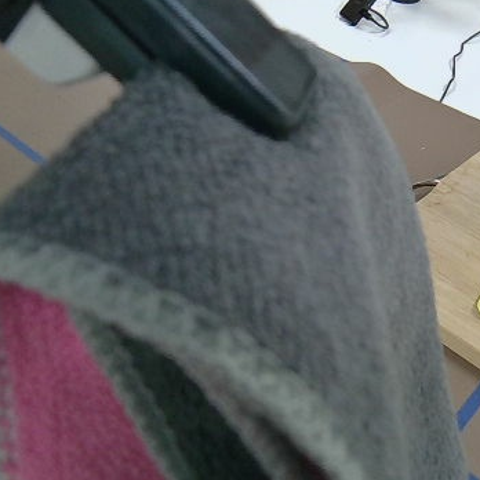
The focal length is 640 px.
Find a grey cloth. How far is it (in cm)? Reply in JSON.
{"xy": [240, 273], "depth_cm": 8.8}
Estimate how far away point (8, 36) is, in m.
0.114
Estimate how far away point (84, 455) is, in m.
0.119
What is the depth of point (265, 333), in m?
0.088
